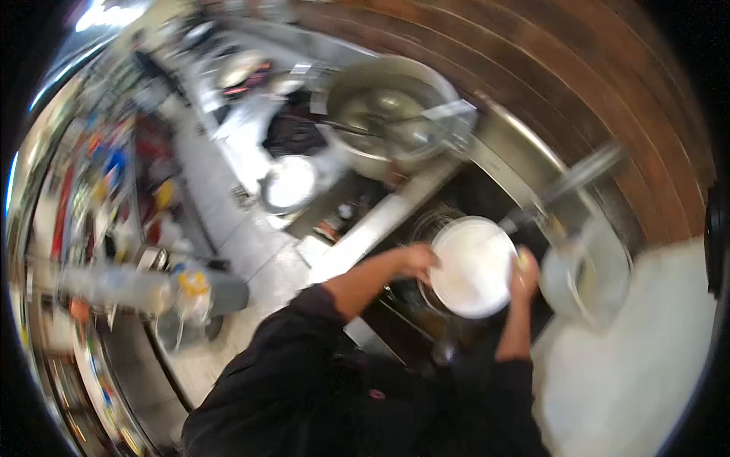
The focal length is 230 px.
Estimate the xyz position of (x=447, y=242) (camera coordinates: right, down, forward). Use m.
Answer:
(0.188, 0.005, 0.519)

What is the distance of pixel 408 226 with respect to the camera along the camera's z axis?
31.93 inches

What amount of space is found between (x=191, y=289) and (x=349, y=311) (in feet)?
3.91

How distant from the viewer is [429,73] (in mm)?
493

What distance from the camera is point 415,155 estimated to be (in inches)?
18.66

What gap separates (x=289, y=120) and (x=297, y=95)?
0.13m

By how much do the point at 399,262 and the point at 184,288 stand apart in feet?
4.28

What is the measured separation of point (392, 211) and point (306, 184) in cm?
29.0

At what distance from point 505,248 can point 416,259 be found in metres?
0.22

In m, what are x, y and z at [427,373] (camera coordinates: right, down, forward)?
(0.248, 0.537, 0.811)

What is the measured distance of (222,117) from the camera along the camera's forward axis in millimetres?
899

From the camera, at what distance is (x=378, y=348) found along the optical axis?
1.758 ft

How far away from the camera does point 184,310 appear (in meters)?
1.06

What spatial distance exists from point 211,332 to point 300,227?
4.778ft

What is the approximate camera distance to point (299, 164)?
692mm

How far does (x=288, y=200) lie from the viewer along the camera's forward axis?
71.4 centimetres

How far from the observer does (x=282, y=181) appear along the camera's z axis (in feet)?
2.31

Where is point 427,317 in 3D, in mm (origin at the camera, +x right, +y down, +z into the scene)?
(223, 280, 801)
